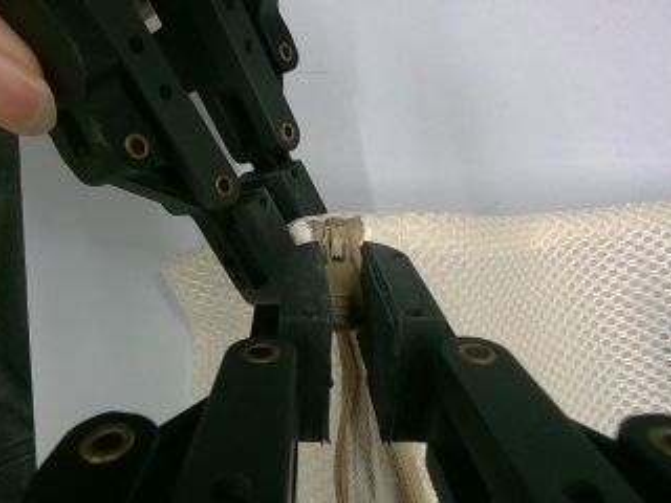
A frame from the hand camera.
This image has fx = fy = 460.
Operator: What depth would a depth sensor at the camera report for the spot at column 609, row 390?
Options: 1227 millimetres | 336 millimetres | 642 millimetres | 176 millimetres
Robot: 176 millimetres
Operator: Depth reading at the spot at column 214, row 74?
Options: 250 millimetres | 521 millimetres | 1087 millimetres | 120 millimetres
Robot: 120 millimetres
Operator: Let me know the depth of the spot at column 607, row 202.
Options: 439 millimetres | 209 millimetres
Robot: 209 millimetres
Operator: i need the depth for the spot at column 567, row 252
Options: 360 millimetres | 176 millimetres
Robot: 176 millimetres
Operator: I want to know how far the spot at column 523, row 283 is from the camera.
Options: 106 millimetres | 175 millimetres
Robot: 175 millimetres
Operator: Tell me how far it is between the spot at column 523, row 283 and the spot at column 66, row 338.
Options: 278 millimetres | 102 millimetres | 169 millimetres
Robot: 169 millimetres
